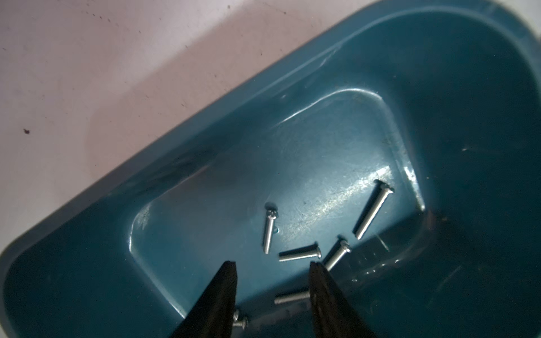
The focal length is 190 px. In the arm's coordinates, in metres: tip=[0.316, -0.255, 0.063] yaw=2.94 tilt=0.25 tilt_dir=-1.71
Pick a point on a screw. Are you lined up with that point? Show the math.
Screw: pixel (386, 190)
Where the gripper would land: (272, 222)
Error right in the image ≈ 0.080 m
Error up in the image ≈ 0.026 m
Image right, in the arm's axes = (cos(yaw), sin(yaw)) = (cos(2.94), sin(2.94)) = (-0.980, 0.200)
Image up, in the arm's axes = (-sin(yaw), cos(yaw)) = (-0.200, -0.980)
Move = error right * image right + error up * image up = 0.080 * (-0.980, 0.200) + 0.026 * (-0.200, -0.980) = (-0.084, -0.009) m
New position = tip + move = (0.316, -0.255) + (-0.084, -0.009) = (0.232, -0.264) m
Length of the move = sqrt((-0.084)^2 + (-0.009)^2) = 0.084 m
Lined up (within 0.02 m)? 0.084 >= 0.02, so no
